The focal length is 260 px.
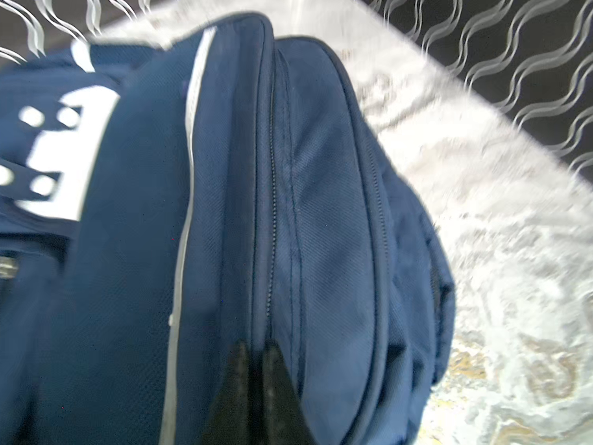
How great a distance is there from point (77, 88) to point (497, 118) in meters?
0.461

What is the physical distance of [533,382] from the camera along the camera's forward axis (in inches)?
10.13

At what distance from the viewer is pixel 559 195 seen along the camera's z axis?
327 millimetres

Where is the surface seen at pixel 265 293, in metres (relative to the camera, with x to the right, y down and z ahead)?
(-0.011, 0.022, 0.088)

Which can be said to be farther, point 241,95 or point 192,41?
point 192,41

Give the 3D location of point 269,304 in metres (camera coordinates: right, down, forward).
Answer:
(-0.010, 0.026, 0.089)

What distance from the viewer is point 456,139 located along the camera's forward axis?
0.337 m

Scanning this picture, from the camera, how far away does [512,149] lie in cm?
34.3

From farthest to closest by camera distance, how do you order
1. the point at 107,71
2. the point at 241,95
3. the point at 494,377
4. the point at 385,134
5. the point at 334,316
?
the point at 385,134 → the point at 494,377 → the point at 107,71 → the point at 241,95 → the point at 334,316

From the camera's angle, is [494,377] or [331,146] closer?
[331,146]

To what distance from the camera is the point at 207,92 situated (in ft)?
0.426

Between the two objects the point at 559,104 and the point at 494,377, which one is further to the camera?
the point at 559,104

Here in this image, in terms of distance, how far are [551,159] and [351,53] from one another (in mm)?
263

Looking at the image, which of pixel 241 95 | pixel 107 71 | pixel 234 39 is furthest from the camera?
pixel 107 71

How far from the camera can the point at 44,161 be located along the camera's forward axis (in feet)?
0.569

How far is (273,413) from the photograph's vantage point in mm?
65

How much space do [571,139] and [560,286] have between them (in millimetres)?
175

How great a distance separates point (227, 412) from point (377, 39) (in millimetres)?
448

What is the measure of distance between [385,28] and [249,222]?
1.390 ft

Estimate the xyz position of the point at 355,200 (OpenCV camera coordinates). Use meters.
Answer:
(0.024, -0.009, 0.119)

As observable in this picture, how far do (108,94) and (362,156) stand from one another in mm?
215

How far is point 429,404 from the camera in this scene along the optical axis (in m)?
0.237

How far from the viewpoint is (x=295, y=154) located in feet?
0.412
